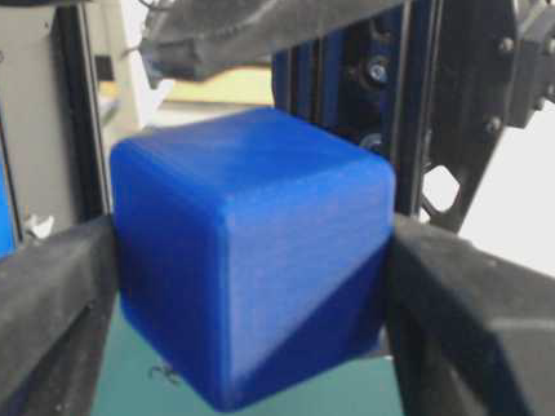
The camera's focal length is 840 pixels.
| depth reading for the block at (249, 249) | 0.12 meters |
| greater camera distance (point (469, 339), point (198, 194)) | point (198, 194) |
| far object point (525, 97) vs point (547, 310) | point (525, 97) |
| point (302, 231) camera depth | 0.13 meters |
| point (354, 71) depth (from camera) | 0.23 meters |
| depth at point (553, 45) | 0.22 meters |
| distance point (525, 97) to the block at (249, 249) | 0.12 meters |
